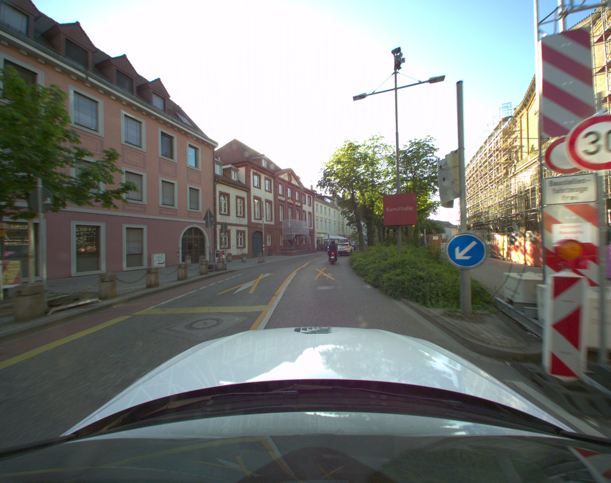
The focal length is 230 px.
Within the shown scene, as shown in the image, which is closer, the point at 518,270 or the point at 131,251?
the point at 518,270

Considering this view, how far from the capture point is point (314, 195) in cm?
4415

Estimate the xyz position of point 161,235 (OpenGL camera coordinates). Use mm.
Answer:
(-10908, 308, -16800)

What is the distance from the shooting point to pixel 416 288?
5796 mm

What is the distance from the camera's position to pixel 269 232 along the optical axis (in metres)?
30.2

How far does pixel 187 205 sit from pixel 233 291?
14473 mm

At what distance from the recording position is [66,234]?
12044mm

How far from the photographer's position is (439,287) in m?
5.77

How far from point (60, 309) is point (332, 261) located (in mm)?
12655

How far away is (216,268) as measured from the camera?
46.2ft

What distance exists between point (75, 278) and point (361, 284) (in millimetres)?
14694

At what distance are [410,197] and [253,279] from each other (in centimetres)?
795

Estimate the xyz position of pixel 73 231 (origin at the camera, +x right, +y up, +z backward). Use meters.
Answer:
(-12.67, 0.48, -12.24)

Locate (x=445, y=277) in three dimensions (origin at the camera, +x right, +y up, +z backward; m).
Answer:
(3.61, -0.99, -6.10)

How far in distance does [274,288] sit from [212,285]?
292 cm

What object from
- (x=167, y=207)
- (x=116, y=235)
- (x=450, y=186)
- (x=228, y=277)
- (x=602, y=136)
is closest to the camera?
(x=602, y=136)

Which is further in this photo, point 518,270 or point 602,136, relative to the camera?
point 518,270

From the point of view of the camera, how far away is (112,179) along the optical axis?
7853 mm

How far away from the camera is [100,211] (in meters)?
13.4

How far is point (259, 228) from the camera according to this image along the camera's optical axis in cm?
2815

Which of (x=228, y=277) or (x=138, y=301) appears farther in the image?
(x=228, y=277)

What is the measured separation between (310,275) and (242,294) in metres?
4.38

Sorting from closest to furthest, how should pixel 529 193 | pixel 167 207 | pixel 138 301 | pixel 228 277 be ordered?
1. pixel 138 301
2. pixel 228 277
3. pixel 167 207
4. pixel 529 193
